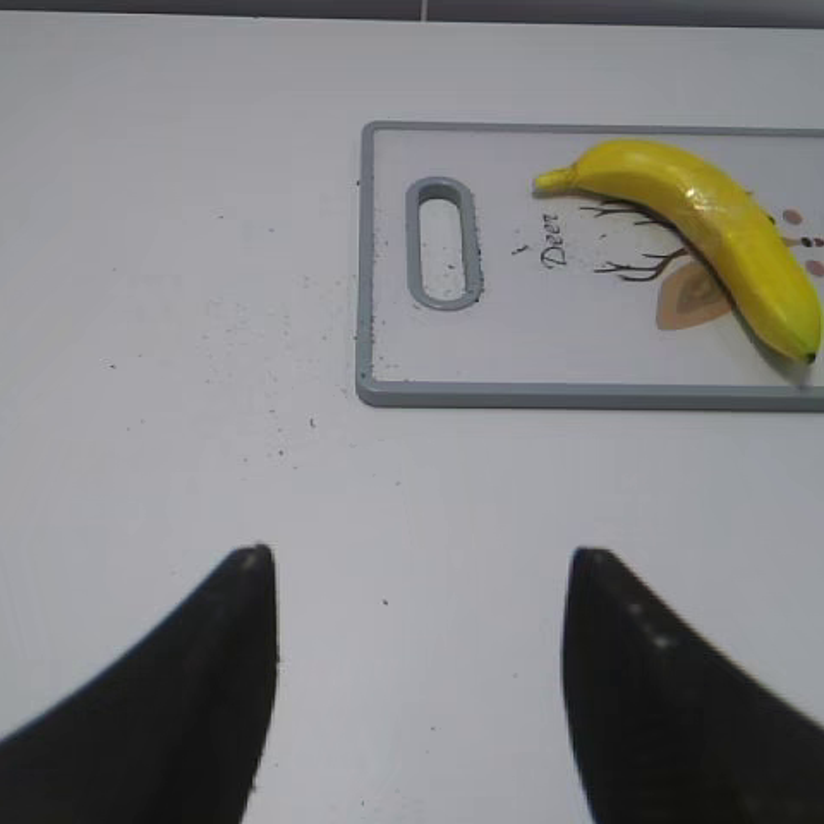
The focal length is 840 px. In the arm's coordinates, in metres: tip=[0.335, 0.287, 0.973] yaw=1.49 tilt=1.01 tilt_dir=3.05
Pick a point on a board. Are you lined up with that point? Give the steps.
Board: pixel (608, 392)
Where the gripper would land, going straight down: below the image
Offset right in the image ~ 0.101 m
Offset up in the image ~ 0.202 m
Image right, in the arm's axes = (cos(yaw), sin(yaw)) = (cos(1.49), sin(1.49)) = (0.081, 0.997)
Image up, in the arm's axes = (-sin(yaw), cos(yaw)) = (-0.997, 0.081)
Move = offset right * image right + offset up * image up = 0.101 * (0.081, 0.997) + 0.202 * (-0.997, 0.081) = (-0.193, 0.117) m
Target = tip + move = (0.335, 0.287) + (-0.193, 0.117) = (0.142, 0.404) m
Distance to move = sqrt((-0.193)**2 + 0.117**2) = 0.226 m
Lined up (within 0.02 m)? 0.226 >= 0.02, so no
